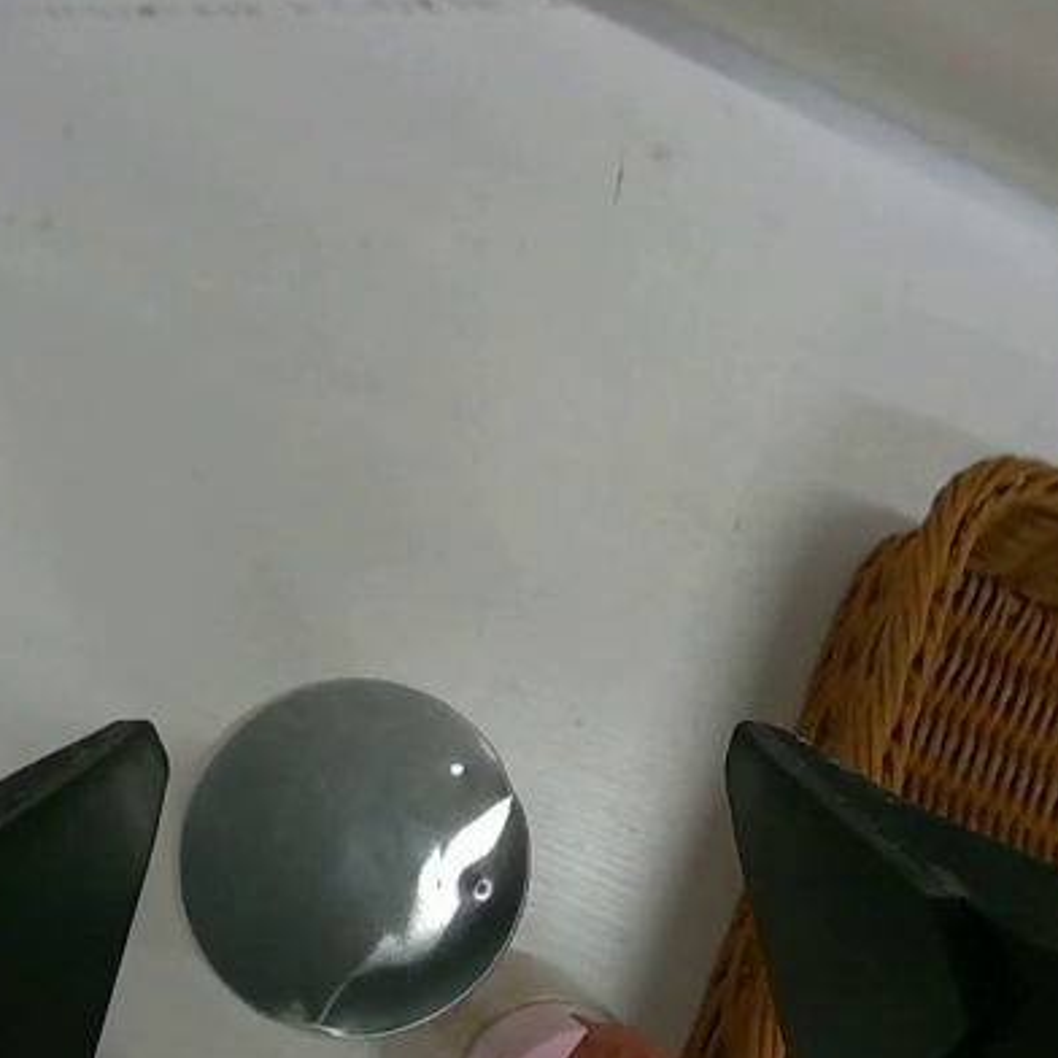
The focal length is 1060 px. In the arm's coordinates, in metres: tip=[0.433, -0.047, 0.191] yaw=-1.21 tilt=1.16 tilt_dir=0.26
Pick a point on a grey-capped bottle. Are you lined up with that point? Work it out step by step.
Grey-capped bottle: at (354, 854)
Going straight down, the gripper lands at: (410, 772)
Gap right in the image ≈ -0.008 m
Gap up in the image ≈ -0.013 m
Image right, in the arm's axes = (cos(yaw), sin(yaw)) = (cos(-1.21), sin(-1.21)) = (0.353, -0.936)
Image up, in the arm's axes = (-sin(yaw), cos(yaw)) = (0.936, 0.353)
Move = gap right × image right + gap up × image up = -0.008 × (0.353, -0.936) + (-0.013) × (0.936, 0.353) = (-0.015, 0.003) m
Target = tip + move = (0.433, -0.047) + (-0.015, 0.003) = (0.418, -0.044) m
Length of the move = √((-0.015)² + 0.003²) = 0.015 m
Lined up (within 0.02 m)? 0.015 < 0.02, so yes
